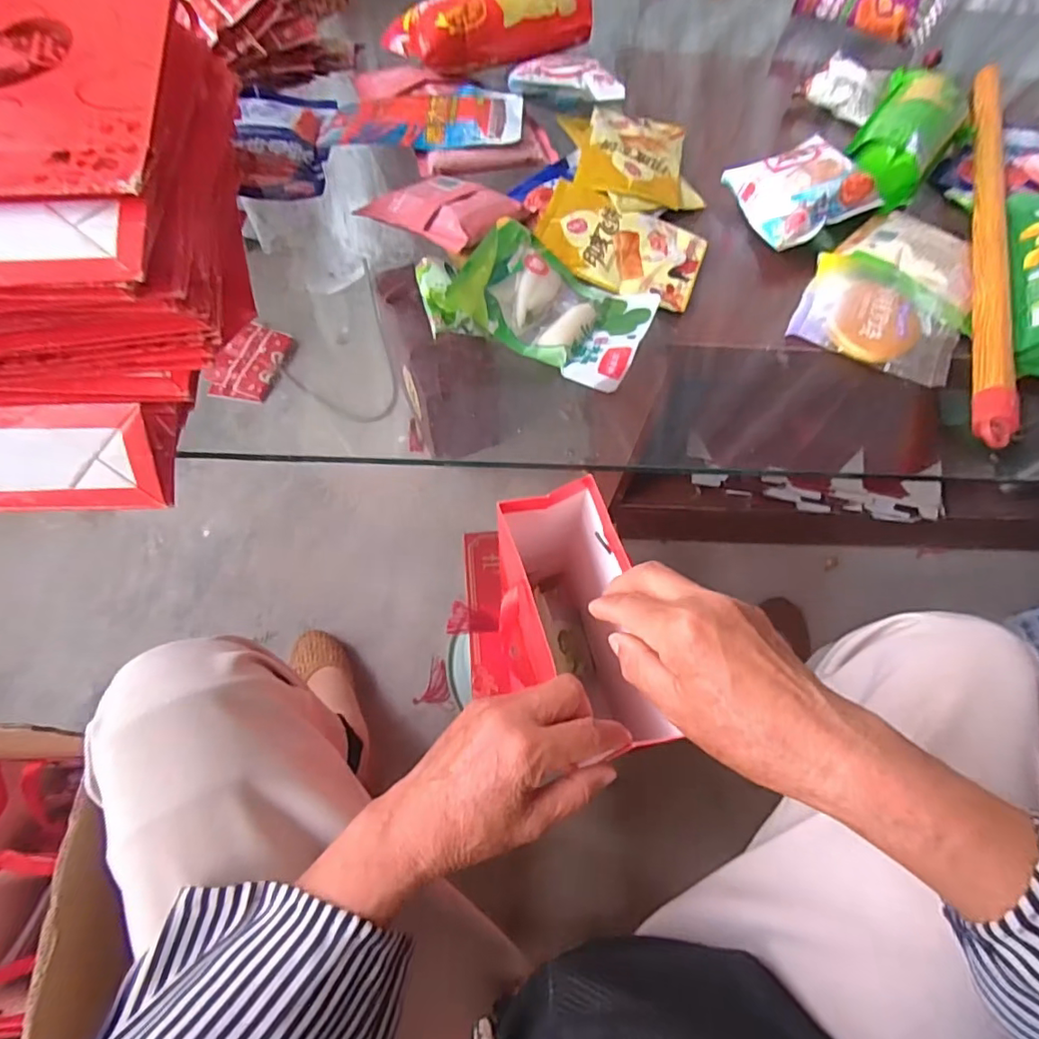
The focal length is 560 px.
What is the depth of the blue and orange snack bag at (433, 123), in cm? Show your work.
Endpoints: (321, 126), (523, 113)
Real size ≈ 20.3 cm
Size in pixels = √((523 − 321)² + (126 − 113)²) = 202 px
Distance from the camera = focal length × real size ÷ size in pixels = 560 × 20.3 ÷ 202 = 56.3 cm
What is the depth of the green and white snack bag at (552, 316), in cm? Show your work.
Endpoints: (421, 260), (644, 337)
Real size ≈ 19.4 cm
Size in pixels = √((644 − 421)² + (337 − 260)²) = 236 px
Distance from the camera = focal length × real size ÷ size in pixels = 560 × 19.4 ÷ 236 = 46.0 cm
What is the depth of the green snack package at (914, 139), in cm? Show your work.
Endpoints: (957, 83), (879, 205)
Real size ≈ 14.8 cm
Size in pixels = √((957 − 879)² + (205 − 83)²) = 145 px
Distance from the camera = focal length × real size ÷ size in pixels = 560 × 14.8 ÷ 145 = 57.2 cm
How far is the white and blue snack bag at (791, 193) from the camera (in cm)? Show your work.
Endpoints: (753, 231), (868, 174)
Real size ≈ 12.3 cm
Size in pixels = √((868 − 753)² + (231 − 174)²) = 128 px
Distance from the camera = focal length × real size ÷ size in pixels = 560 × 12.3 ÷ 128 = 53.8 cm
